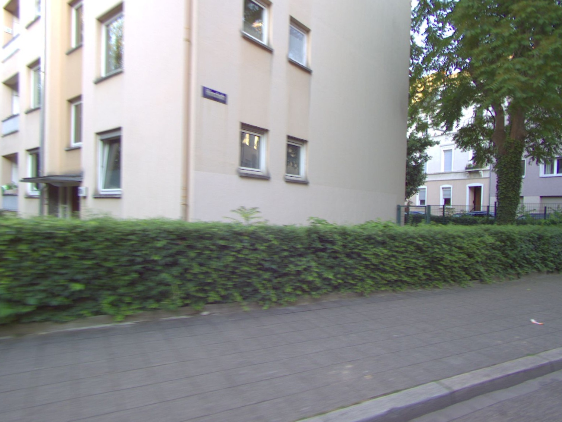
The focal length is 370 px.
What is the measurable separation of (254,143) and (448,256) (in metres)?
4.66

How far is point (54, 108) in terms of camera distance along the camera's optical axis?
1109cm

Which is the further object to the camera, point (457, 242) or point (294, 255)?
point (457, 242)

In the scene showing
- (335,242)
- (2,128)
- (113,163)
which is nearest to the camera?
(335,242)

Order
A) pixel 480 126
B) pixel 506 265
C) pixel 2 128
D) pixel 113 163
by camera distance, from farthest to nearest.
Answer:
pixel 480 126 > pixel 2 128 > pixel 113 163 > pixel 506 265

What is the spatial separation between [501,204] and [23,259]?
1411cm

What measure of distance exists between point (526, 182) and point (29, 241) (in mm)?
34299

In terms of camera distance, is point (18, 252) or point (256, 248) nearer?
point (18, 252)

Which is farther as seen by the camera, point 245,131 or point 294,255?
point 245,131

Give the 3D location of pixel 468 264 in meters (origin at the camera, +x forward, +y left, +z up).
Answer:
(7.60, -3.75, -1.03)

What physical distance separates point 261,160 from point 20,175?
9.46 m

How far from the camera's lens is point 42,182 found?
11102 mm

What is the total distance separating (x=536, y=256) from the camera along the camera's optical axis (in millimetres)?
8894

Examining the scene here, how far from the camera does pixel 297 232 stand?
18.1ft

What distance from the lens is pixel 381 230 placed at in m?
6.40

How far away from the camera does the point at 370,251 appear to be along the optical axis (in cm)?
622

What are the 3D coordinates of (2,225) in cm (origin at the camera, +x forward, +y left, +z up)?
(361, 286, -14)

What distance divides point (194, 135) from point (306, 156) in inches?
147

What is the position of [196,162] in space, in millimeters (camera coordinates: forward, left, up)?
(6739, 1577, 862)

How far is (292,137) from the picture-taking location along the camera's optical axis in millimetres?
9373

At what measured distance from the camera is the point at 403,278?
22.1ft

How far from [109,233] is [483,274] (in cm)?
715

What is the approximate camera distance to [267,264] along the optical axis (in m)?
5.33
